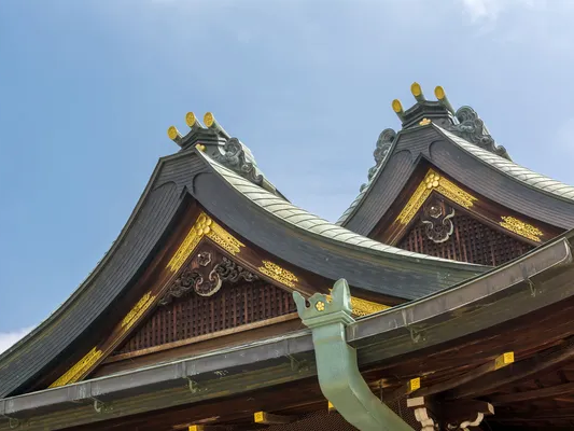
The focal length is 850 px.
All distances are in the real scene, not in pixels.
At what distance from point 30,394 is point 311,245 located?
8.60ft

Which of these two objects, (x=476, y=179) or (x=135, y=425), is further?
(x=476, y=179)

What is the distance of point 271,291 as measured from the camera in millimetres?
7665

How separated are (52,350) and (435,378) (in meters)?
3.78

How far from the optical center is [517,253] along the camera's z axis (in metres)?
10.2

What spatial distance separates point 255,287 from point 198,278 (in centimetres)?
61

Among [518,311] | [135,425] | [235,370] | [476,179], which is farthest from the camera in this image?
[476,179]

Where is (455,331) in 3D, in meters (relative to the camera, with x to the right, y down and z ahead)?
(1.04, 0.71, 5.25)

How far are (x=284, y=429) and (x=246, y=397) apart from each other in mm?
1461

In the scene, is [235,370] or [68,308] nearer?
[235,370]

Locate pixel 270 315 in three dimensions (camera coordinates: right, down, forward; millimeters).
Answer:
(-144, 887, 7583)

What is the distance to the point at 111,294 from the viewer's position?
804 cm

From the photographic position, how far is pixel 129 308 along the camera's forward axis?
26.9ft

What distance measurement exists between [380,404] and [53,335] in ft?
12.2

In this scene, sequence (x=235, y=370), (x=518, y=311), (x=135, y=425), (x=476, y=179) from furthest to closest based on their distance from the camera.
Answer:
1. (x=476, y=179)
2. (x=135, y=425)
3. (x=235, y=370)
4. (x=518, y=311)

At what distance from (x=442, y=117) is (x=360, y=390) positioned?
780 centimetres

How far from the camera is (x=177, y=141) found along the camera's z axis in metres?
9.00

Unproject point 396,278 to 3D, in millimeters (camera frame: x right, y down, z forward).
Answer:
(860, 493, 6665)

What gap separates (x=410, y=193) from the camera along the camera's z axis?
1141 cm

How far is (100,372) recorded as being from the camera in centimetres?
823

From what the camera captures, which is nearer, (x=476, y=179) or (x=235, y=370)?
(x=235, y=370)

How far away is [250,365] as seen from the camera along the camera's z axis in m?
6.04

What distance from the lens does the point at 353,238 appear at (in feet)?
24.0
